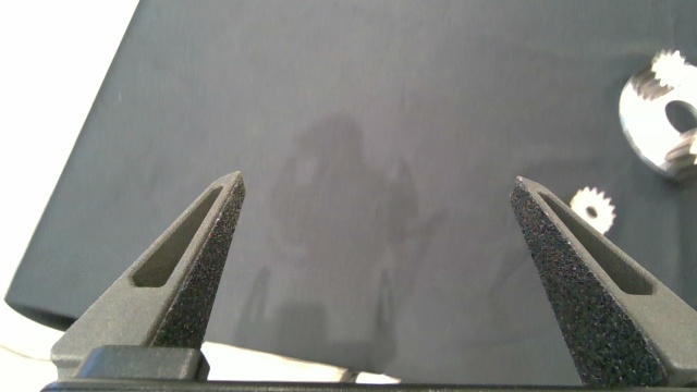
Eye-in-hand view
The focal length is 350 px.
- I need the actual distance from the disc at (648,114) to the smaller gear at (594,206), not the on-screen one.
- 14.9 cm
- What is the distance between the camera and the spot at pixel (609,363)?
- 7.7 cm
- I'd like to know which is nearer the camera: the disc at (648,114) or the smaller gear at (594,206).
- the smaller gear
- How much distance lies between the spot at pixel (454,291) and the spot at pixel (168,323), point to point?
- 28.1 cm
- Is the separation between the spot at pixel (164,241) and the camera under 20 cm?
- yes
